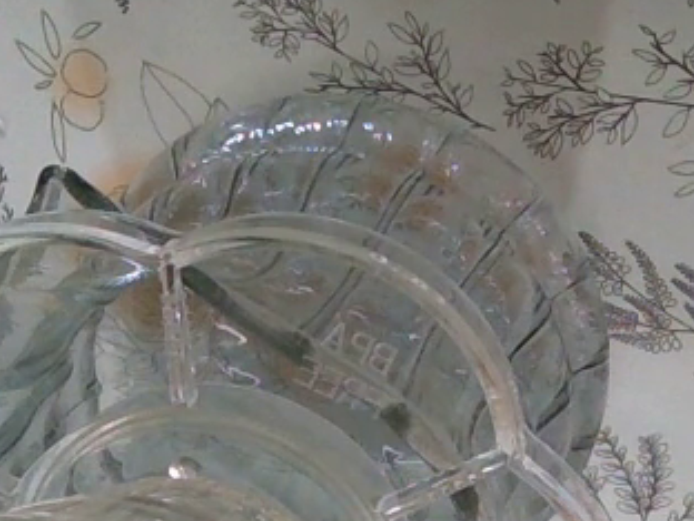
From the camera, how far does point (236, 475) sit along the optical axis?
9.3 cm

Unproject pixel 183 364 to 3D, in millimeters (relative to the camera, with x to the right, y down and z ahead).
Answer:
(-17, 11, 94)

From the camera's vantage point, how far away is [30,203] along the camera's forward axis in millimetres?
206

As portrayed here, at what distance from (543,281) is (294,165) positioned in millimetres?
58

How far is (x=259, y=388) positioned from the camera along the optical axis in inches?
3.72

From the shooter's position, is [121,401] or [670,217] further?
[670,217]

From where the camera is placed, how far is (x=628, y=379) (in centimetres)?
19.1

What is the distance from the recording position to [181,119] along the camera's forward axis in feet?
0.643

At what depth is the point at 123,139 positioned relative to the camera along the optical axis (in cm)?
20.0

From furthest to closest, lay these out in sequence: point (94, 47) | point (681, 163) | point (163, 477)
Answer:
1. point (94, 47)
2. point (681, 163)
3. point (163, 477)

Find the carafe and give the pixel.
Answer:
[361,261]

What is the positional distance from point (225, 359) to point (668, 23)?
12.1cm

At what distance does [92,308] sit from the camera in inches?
3.89

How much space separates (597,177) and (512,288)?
3.0cm

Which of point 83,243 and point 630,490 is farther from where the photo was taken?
point 630,490

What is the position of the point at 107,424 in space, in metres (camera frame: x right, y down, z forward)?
(-0.025, 0.017, 0.097)

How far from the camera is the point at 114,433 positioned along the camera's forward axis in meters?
0.097

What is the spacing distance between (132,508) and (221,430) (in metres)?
0.012
